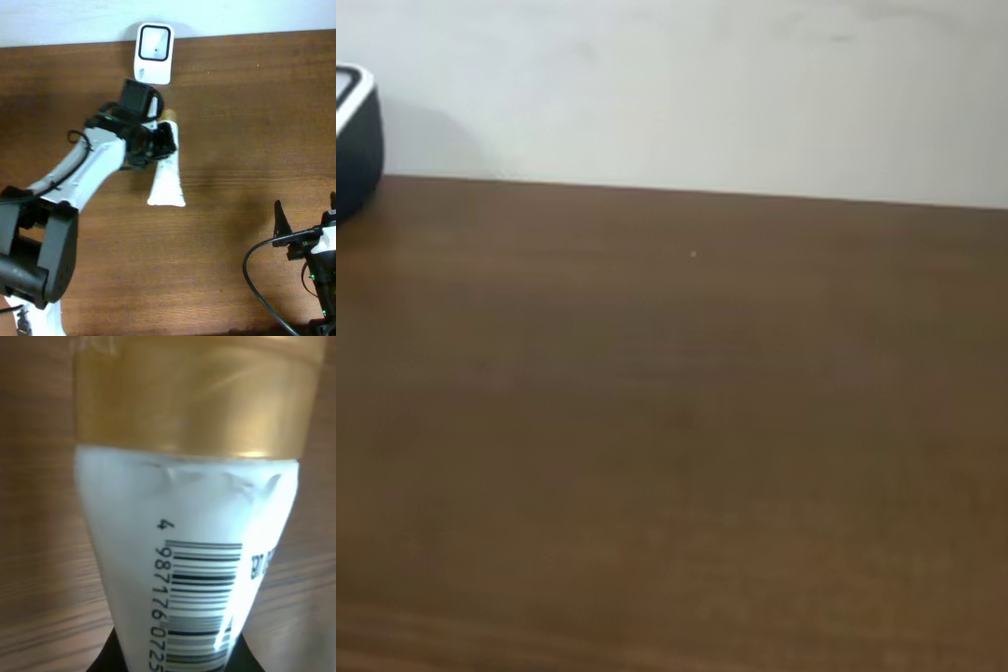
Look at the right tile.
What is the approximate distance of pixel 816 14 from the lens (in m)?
0.554

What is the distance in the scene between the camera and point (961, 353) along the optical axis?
0.461 m

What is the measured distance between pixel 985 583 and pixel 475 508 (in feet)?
0.640

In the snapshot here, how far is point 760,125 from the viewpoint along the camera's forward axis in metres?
0.596

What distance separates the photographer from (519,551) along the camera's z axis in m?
0.326

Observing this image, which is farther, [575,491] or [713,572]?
[575,491]

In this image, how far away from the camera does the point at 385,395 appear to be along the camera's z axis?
1.319ft

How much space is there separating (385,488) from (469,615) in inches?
3.04

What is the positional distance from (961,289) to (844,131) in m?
0.148

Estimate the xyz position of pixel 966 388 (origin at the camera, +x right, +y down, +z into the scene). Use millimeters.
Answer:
(143, 25, 433)

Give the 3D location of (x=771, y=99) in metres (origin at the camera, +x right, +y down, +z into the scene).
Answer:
(0.067, -0.163, 0.586)

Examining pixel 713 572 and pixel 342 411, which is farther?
pixel 342 411

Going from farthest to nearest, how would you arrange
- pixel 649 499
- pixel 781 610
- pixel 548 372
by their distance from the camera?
pixel 548 372 → pixel 649 499 → pixel 781 610

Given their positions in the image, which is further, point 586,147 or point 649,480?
point 586,147

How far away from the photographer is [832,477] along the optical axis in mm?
372

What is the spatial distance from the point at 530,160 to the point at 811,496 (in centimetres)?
35.8

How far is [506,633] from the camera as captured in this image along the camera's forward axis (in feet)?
0.969

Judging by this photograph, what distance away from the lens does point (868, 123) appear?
1.941ft

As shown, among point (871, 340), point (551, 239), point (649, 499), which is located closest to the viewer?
point (649, 499)

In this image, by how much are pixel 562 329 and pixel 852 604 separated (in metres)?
0.213

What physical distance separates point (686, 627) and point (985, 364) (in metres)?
0.232

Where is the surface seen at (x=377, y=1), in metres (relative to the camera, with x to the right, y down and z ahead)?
(-0.202, -0.228, 0.559)

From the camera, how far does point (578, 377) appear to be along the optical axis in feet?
1.388
